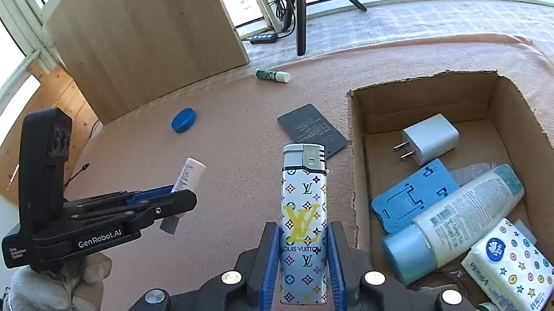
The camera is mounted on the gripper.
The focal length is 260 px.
In the comparison between the white charger at [429, 137] and the wooden board at [144, 14], the closer to the camera is the white charger.
Going straight from the white charger at [429, 137] to the blue holder at [417, 199] covers 5.9 cm.
The width across the white patterned lighter at [304, 207] works out to 2.1 cm.
Looking at the lotion bottle at [458, 220] and the blue holder at [417, 199], the camera sits closer to the lotion bottle.
